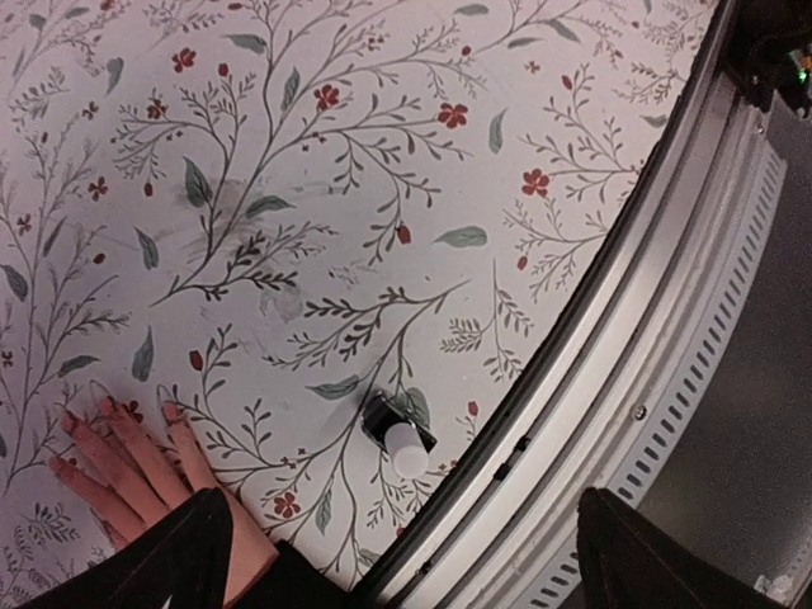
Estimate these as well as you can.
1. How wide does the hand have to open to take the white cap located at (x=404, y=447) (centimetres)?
1.4 centimetres
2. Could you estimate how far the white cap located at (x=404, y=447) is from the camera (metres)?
0.181 metres
